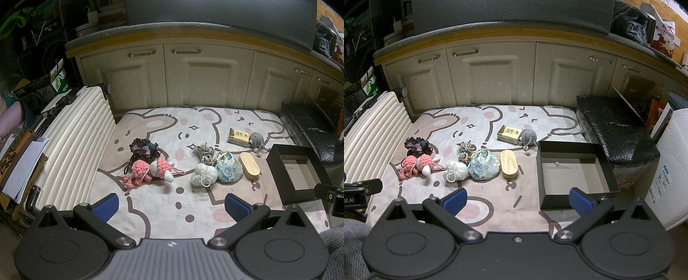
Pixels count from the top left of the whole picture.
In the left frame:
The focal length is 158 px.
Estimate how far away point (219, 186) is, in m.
0.38
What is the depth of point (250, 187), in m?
0.37
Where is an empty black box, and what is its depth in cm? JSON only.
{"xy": [299, 174], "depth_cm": 36.0}
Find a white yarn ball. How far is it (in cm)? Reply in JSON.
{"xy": [204, 173], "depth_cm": 36.7}
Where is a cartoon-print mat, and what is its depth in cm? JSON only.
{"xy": [193, 129], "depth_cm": 54.7}
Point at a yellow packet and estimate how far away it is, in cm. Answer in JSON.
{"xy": [238, 137], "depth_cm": 47.1}
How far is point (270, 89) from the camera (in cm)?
52.2
